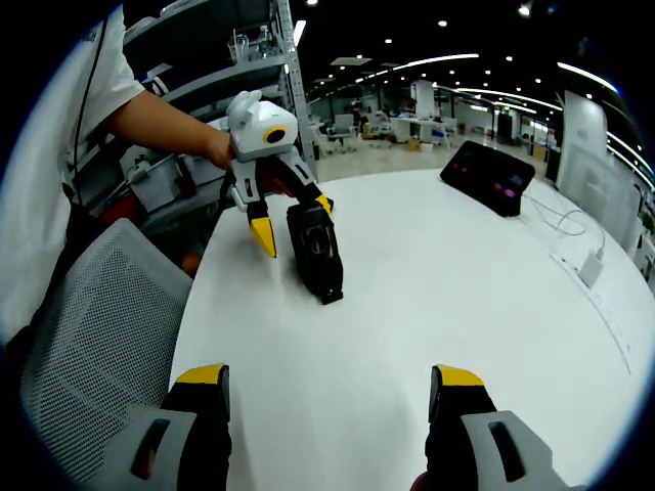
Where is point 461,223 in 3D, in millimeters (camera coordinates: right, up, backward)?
(213, 60, -305)

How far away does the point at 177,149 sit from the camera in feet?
0.809

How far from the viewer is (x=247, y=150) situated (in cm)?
21.6

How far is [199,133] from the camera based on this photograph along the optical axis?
0.239 meters

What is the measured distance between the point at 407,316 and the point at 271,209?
35.8 centimetres

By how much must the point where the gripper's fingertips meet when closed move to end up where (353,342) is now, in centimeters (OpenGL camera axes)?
(1.7, -1.2, -5.9)

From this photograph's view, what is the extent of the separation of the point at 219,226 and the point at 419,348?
0.428 meters

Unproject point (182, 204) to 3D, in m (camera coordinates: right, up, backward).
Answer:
(-0.786, 0.299, -0.931)

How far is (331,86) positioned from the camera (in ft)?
13.630

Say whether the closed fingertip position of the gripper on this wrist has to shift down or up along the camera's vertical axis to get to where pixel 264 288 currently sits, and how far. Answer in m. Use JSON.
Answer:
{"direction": "up", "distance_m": 0.028}

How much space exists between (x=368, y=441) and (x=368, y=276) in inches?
6.79

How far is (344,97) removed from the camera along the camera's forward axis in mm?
4334

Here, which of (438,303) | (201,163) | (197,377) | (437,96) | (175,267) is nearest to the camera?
(197,377)

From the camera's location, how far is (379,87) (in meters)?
4.184

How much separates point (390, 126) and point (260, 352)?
15.486 ft

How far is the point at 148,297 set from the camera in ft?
0.723

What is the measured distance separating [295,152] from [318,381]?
0.274 metres

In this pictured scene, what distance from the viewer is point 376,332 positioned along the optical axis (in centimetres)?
18.9

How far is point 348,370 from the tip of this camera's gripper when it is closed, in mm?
50

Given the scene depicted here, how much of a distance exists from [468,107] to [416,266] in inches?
236.55

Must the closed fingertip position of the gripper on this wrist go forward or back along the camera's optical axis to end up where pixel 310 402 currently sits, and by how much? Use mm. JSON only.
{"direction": "forward", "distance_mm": 20}

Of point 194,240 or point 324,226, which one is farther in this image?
point 194,240

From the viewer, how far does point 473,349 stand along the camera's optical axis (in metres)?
0.156

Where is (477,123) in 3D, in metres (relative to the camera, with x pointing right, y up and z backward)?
(3.620, 3.385, -3.625)

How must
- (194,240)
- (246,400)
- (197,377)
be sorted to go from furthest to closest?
1. (194,240)
2. (246,400)
3. (197,377)

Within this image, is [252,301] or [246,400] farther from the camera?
[252,301]

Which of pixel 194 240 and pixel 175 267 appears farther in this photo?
pixel 194 240
